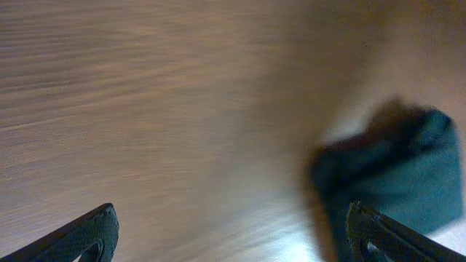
fingers to the dark fabric located at (397,174) how far
Give it in inches.
8.6 inches.

